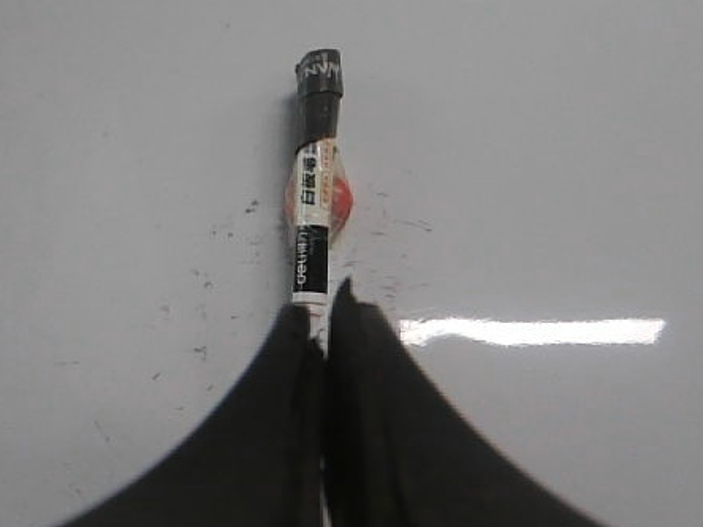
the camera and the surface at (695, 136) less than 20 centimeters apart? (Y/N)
N
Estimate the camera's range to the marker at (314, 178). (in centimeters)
32.5 centimeters
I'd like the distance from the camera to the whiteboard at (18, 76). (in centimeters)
35.8 centimeters
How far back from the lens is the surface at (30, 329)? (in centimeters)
34.2 centimeters
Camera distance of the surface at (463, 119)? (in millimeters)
356 millimeters
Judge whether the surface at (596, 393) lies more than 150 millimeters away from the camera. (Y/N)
Y
